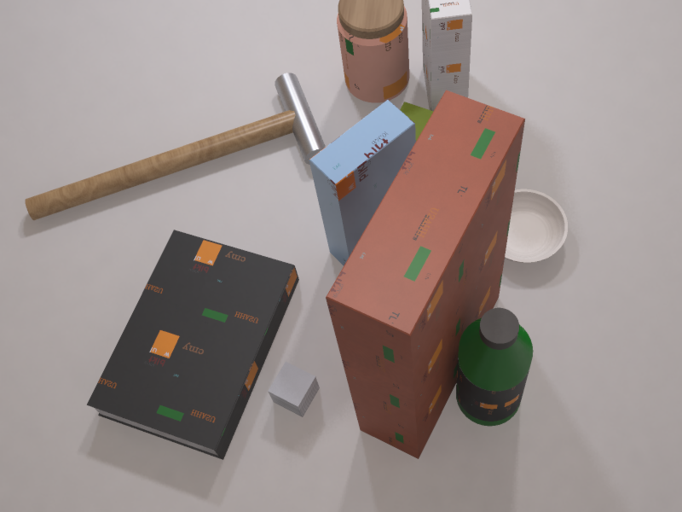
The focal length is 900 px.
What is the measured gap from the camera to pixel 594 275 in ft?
2.916

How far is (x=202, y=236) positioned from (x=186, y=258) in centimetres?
5.4

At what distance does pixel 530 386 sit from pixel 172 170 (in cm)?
43.9

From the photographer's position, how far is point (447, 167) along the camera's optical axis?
0.610 metres

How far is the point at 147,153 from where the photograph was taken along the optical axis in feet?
3.303

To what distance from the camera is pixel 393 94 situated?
99.5 cm

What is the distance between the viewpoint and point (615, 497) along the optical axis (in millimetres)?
790

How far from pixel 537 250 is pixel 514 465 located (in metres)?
0.218

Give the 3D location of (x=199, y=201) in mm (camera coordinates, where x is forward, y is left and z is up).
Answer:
(971, 152, 58)

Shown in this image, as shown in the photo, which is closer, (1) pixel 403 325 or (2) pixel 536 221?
(1) pixel 403 325

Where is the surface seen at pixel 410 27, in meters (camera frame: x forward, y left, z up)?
(1.053, -0.081, 0.267)

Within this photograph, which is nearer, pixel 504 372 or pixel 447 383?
pixel 504 372

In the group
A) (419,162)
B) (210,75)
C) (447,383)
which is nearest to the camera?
(419,162)

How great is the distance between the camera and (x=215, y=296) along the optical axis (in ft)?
2.886

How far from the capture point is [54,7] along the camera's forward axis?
1.122 metres

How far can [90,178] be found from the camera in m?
0.968

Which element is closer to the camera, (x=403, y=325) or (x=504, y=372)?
(x=403, y=325)

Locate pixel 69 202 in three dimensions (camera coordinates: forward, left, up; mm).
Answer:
(964, 291, 57)

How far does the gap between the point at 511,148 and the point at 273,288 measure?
1.089ft

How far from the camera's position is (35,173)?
3.308 ft

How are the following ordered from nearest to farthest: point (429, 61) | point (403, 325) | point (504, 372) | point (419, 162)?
point (403, 325), point (419, 162), point (504, 372), point (429, 61)

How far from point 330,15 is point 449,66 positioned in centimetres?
24.0

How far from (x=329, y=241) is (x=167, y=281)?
16.5cm
